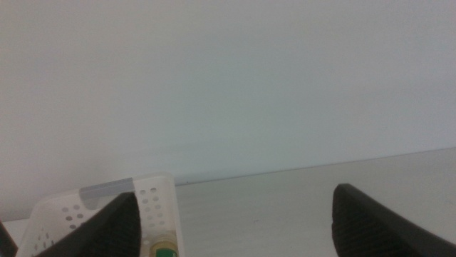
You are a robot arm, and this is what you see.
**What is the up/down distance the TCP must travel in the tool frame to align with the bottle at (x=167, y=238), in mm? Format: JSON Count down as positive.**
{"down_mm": 255}

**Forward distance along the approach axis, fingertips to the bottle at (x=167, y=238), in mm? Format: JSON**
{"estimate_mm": 295}

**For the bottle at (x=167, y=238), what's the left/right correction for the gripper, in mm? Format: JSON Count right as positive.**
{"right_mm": -95}

